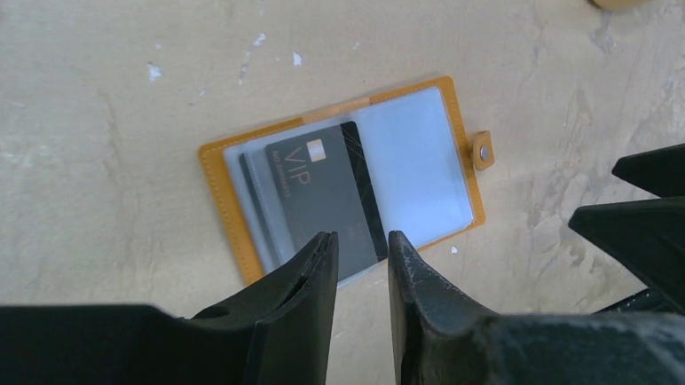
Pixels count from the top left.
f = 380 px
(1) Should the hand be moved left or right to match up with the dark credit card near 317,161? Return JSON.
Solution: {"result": "left"}
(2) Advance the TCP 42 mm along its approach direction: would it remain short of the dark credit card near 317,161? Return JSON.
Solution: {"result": true}
